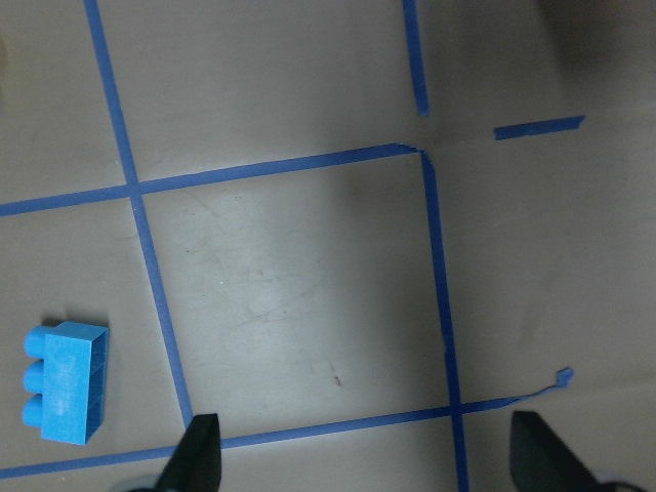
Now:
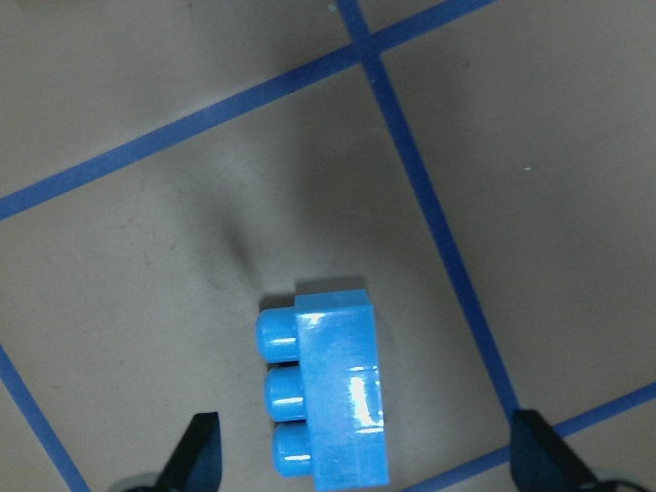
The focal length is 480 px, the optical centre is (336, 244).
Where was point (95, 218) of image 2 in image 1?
out of view
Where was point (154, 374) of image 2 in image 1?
out of view
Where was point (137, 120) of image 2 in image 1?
out of view
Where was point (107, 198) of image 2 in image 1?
out of view
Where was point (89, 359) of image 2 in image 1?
out of view
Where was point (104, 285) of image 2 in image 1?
out of view
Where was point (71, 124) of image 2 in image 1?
out of view
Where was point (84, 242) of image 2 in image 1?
out of view
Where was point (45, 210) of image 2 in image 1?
out of view
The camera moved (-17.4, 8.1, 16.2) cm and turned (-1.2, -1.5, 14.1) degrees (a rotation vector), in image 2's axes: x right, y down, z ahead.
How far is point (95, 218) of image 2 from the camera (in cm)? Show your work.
Match in image 1: out of view, so can't triangulate
Estimated depth: about 23.6 cm
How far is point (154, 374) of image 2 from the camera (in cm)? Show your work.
Match in image 1: out of view, so can't triangulate
Estimated depth: about 25.3 cm
